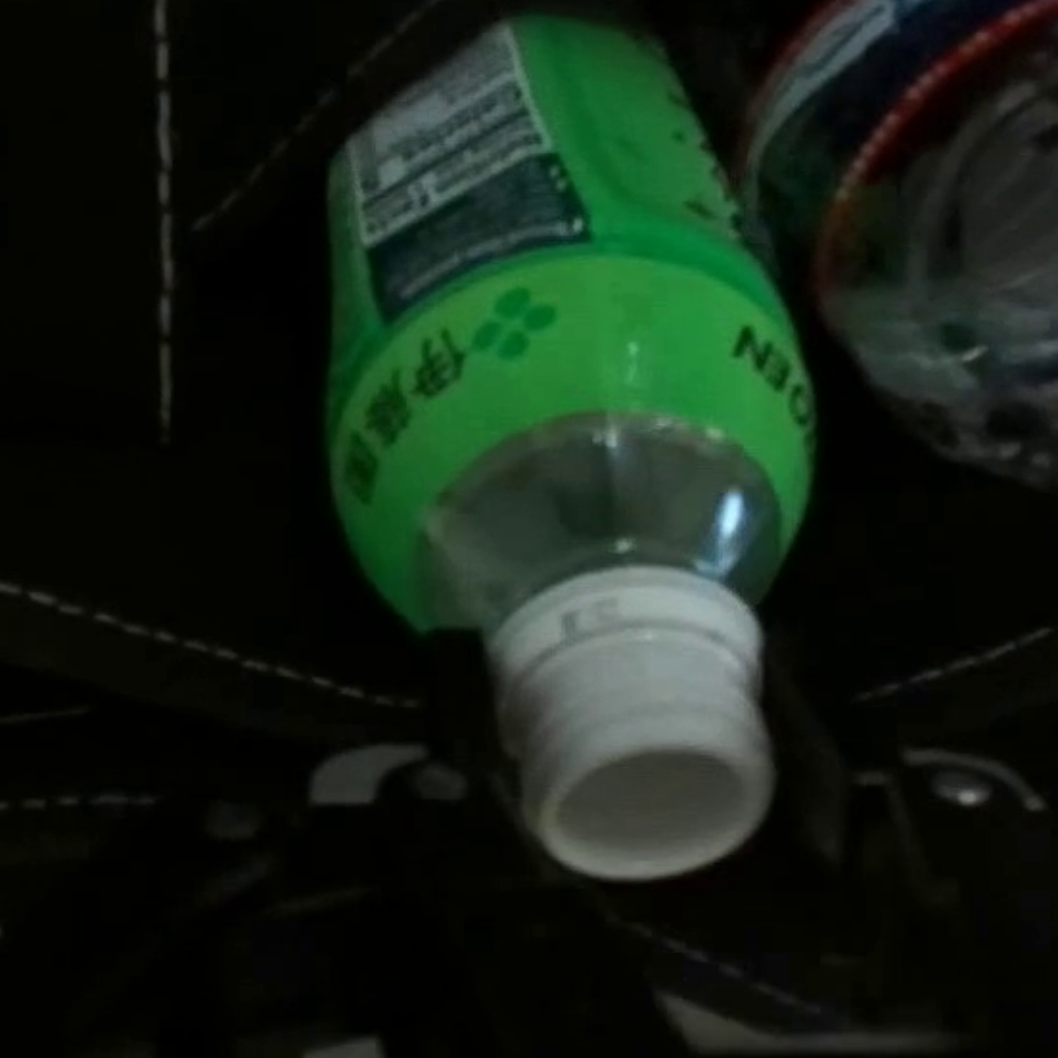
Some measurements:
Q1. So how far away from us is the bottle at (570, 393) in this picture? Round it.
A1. Around 17 cm.

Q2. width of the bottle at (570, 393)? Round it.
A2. 6 cm

